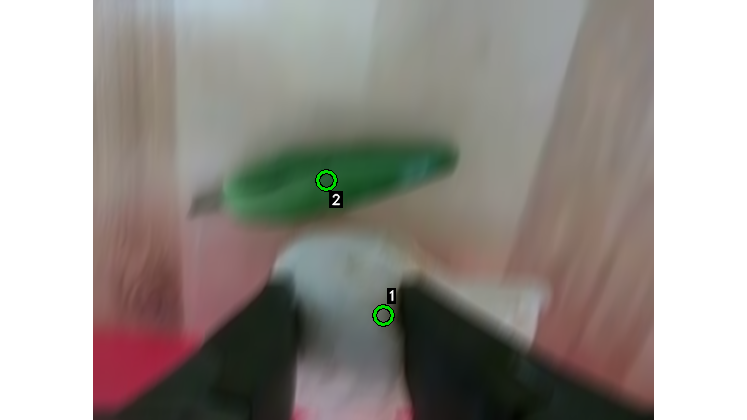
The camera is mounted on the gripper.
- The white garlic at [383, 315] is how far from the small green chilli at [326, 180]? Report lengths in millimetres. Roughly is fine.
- Around 33mm.
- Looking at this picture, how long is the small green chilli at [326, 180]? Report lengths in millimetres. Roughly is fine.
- Around 62mm.
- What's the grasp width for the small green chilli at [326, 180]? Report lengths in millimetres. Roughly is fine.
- Around 15mm.
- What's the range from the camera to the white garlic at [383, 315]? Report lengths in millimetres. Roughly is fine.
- Around 103mm.
